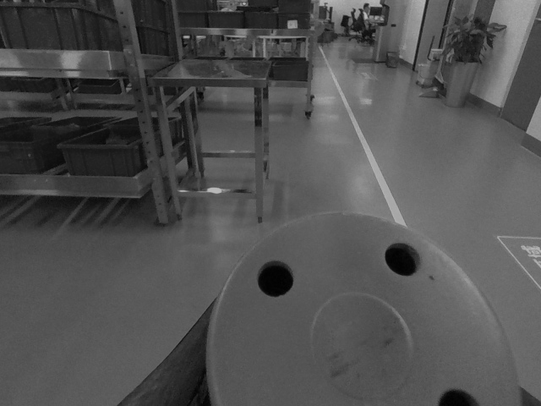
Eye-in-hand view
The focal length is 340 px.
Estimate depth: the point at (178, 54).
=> Seen from the camera, the point at (178, 54) lies at a depth of 2.01 m.
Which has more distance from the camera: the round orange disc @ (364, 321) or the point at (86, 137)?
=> Comparing the round orange disc @ (364, 321) and the point at (86, 137), the more distant object is the point at (86, 137).
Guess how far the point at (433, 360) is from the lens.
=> By my estimate, the point at (433, 360) is 0.07 m from the camera.
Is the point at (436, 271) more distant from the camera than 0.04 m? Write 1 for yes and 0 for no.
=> 1
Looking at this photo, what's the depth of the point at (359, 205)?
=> The picture puts the point at (359, 205) at a depth of 2.14 m.
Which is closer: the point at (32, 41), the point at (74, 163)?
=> Looking at the point at (32, 41) and the point at (74, 163), the camera sits closer to the point at (32, 41).
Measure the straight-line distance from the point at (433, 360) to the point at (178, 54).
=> A straight line from the point at (433, 360) to the point at (178, 54) would be 2.24 m long.
